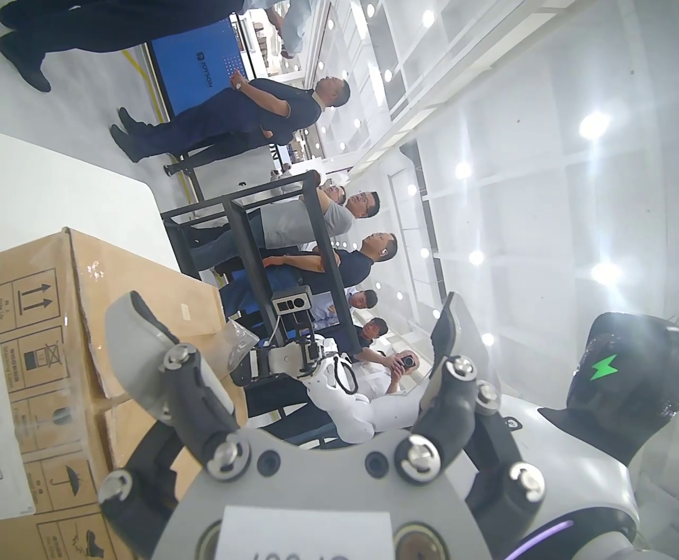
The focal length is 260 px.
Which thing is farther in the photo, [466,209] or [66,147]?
[466,209]

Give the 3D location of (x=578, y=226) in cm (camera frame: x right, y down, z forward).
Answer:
(383.5, -88.1, 361.0)

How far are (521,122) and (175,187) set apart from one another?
4.811m

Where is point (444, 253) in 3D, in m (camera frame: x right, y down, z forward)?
(2.567, -0.659, 5.427)

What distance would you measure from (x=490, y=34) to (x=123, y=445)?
5131 mm

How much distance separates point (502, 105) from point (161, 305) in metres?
5.360

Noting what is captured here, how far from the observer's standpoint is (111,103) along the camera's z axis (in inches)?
63.03

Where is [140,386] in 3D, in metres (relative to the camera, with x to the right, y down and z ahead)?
(-0.059, 0.033, 0.079)

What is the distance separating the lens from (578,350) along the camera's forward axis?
3.916 metres

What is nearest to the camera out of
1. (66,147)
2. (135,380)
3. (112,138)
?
(135,380)

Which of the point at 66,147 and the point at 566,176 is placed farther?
the point at 566,176

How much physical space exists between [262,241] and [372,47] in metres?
5.145

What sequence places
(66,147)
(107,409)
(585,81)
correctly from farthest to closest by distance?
(585,81)
(66,147)
(107,409)

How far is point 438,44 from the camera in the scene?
376.7 cm

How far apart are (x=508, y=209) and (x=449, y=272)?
1.675 metres

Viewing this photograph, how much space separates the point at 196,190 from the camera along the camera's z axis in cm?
264.6

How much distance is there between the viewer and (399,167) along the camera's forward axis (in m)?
5.757

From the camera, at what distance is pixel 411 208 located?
5.854 meters

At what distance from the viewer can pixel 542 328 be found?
428.9 cm

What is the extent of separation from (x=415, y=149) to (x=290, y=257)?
5.173 metres

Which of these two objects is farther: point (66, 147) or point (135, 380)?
point (66, 147)

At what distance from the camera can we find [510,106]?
12.009 feet

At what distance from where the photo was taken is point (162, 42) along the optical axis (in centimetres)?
238.5
